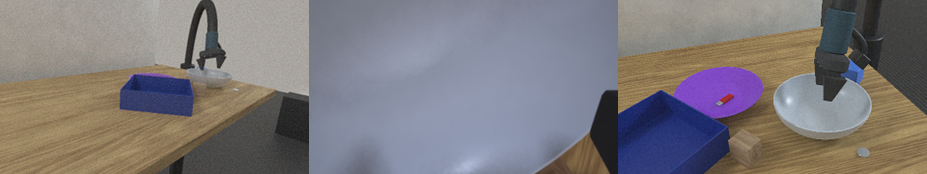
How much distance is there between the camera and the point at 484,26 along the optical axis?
147 mm

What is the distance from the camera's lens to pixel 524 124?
0.164m

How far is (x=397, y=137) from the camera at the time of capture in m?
0.160

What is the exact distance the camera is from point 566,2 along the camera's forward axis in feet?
0.443

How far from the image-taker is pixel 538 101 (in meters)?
0.160

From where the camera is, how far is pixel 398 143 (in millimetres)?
160

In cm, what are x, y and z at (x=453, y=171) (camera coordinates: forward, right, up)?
(16.5, -0.6, -4.8)

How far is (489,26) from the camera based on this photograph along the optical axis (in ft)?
0.484

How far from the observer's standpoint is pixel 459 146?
168 millimetres

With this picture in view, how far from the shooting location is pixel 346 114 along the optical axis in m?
0.144

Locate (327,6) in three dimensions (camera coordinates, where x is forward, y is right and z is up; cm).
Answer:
(11.0, -5.6, 3.3)
